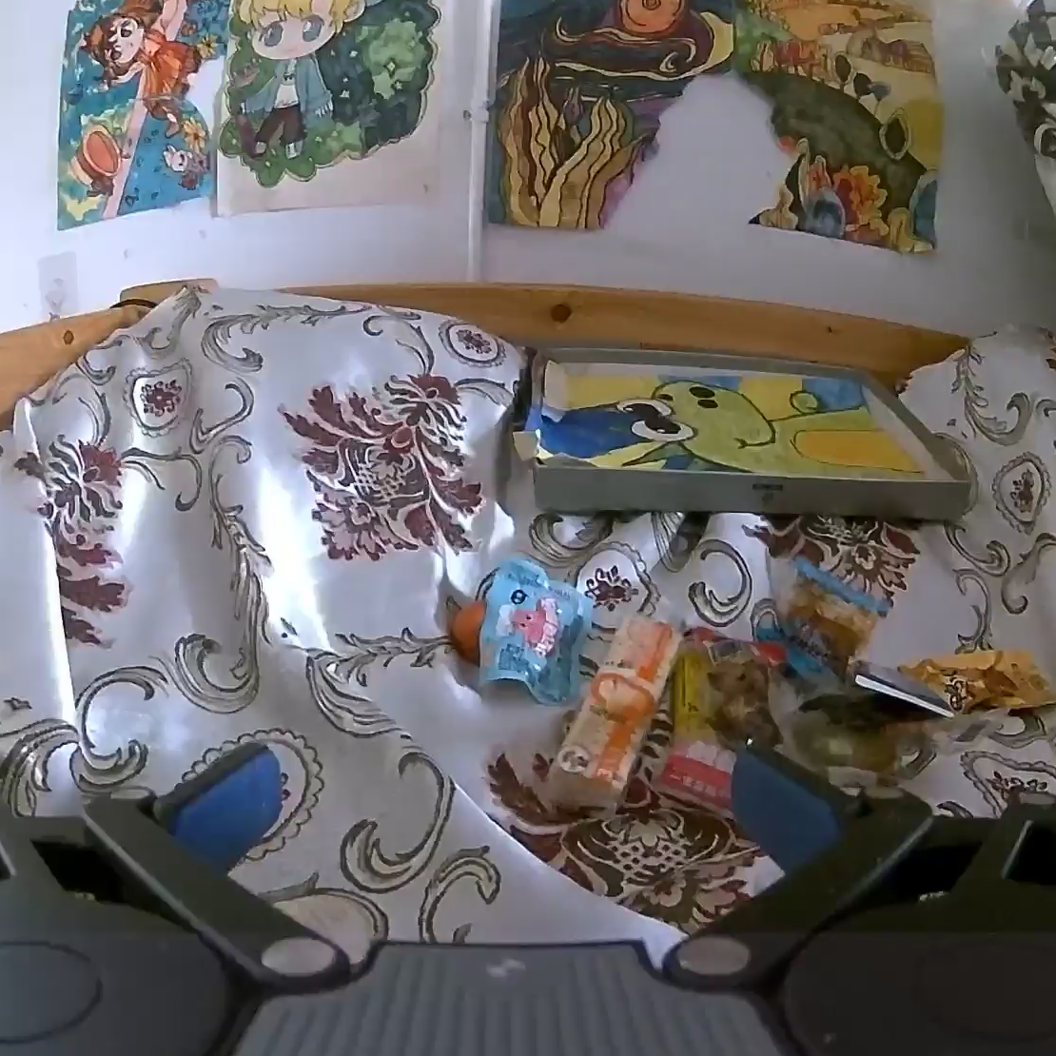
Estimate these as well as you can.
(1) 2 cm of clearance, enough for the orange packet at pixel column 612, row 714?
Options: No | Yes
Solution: No
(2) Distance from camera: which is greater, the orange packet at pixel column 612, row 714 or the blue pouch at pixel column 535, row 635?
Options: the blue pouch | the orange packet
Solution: the blue pouch
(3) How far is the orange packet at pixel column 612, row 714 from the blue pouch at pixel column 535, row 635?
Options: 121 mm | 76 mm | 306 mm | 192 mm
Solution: 76 mm
